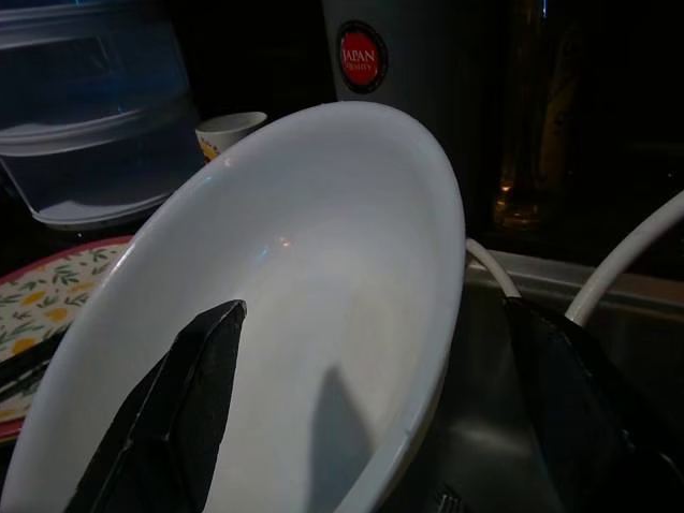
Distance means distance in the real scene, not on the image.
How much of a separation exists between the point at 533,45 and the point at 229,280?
0.258 m

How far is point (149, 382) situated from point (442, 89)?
0.882ft

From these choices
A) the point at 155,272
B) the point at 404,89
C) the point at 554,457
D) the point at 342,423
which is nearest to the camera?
the point at 554,457

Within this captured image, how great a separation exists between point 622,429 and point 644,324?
0.944 feet

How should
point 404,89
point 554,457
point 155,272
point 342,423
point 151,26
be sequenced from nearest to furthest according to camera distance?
point 554,457 → point 342,423 → point 155,272 → point 404,89 → point 151,26

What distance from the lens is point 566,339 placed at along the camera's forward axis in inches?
3.20

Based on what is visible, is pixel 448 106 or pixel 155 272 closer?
pixel 155 272

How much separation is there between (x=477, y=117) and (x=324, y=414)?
252 millimetres

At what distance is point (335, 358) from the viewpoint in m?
0.149

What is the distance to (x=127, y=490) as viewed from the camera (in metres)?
0.061

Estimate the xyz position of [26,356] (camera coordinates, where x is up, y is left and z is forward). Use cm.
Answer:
(-6.5, 20.5, 27.9)

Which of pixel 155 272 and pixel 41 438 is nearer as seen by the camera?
pixel 41 438

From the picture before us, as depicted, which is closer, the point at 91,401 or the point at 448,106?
the point at 91,401

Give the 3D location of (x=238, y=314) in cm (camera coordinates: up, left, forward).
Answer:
(-1.4, 2.5, 10.5)

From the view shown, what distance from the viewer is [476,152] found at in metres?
0.329

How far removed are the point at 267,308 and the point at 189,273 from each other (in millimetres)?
35

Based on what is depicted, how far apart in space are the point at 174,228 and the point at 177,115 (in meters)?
0.384

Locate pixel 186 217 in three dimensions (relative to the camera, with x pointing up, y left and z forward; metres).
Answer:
(0.016, 0.063, 0.175)

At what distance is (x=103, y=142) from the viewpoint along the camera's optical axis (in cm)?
44.3

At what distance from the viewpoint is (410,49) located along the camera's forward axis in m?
0.272

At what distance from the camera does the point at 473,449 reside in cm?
40.6

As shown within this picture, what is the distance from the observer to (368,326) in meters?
0.144

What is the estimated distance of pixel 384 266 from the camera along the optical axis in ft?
0.470
